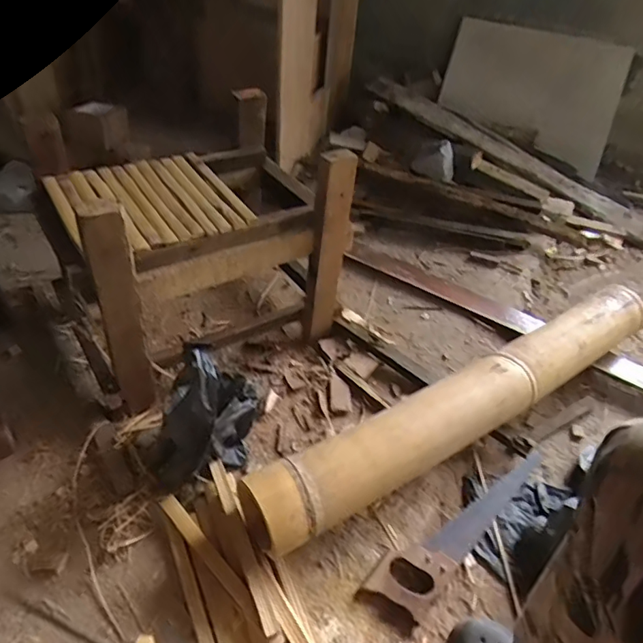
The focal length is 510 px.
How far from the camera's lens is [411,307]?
4.055 ft

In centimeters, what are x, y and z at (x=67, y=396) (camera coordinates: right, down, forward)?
(-53.6, 15.7, 107.3)

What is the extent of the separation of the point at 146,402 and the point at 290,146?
0.965m

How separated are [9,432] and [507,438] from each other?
88.6cm

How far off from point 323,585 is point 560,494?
465 mm

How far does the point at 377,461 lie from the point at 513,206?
102.2 centimetres

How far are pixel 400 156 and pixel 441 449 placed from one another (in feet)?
3.449

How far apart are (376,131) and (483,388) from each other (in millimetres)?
1165

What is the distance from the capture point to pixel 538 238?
1.472 meters

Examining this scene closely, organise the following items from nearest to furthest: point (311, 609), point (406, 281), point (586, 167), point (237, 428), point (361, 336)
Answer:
point (311, 609) → point (237, 428) → point (361, 336) → point (406, 281) → point (586, 167)

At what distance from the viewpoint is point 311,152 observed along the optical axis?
1.688 meters

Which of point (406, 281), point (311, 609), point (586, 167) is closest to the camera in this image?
point (311, 609)

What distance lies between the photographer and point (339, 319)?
110.6cm

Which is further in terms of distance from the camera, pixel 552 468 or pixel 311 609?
pixel 552 468

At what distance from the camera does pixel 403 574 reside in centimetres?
76.7

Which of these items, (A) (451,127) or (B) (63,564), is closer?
(B) (63,564)

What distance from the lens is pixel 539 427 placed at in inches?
41.19

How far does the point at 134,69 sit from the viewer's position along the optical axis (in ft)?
5.700

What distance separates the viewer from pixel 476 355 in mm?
1127

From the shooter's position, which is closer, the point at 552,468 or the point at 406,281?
the point at 552,468

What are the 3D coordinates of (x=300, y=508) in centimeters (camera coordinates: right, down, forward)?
(-2.9, 25.3, 69.0)

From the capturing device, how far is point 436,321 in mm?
1204

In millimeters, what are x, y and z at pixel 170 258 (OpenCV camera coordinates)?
(-238, -99, 804)
